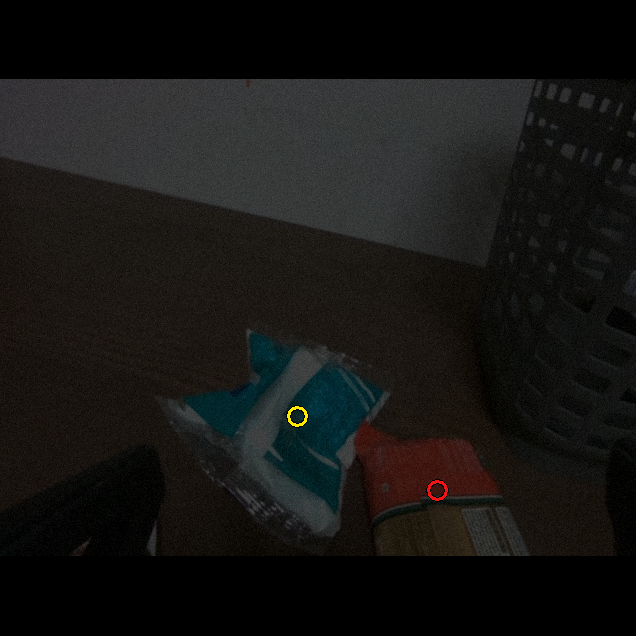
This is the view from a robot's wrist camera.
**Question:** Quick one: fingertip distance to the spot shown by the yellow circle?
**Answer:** 16.5 cm

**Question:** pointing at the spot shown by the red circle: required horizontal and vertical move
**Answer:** right: 4.0 cm, then down: 12.3 cm

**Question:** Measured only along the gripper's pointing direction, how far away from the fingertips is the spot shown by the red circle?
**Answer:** 10.5 cm

